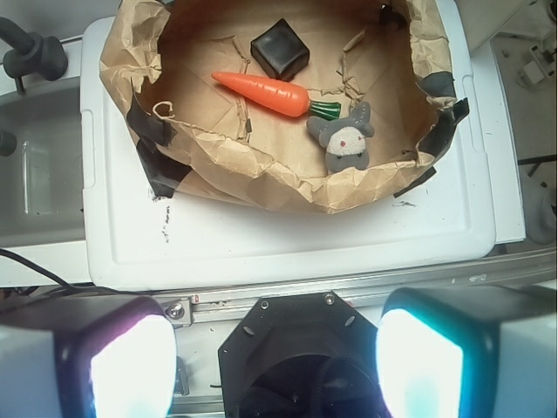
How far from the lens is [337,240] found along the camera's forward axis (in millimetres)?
285

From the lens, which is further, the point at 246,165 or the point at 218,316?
the point at 218,316

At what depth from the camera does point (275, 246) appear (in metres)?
0.286

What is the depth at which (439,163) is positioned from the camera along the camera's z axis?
0.287 m

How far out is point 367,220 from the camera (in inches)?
11.25

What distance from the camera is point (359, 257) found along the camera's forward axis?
11.17 inches

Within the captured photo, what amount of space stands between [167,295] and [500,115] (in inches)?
15.79

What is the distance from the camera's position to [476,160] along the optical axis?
11.26 inches

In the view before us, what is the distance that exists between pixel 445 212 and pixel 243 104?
0.753 ft

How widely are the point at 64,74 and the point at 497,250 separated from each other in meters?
0.512

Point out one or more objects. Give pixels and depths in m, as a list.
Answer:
- gray animal (348, 136): 0.238 m

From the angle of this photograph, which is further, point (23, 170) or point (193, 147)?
point (23, 170)

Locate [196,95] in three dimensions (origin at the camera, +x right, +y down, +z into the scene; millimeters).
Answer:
(-69, -118, 285)

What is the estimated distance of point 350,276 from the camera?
0.285 metres

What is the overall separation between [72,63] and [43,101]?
57mm

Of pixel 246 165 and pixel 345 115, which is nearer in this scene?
pixel 246 165

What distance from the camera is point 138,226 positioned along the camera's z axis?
291mm

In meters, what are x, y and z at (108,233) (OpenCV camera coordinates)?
(-0.162, 0.021, 0.291)
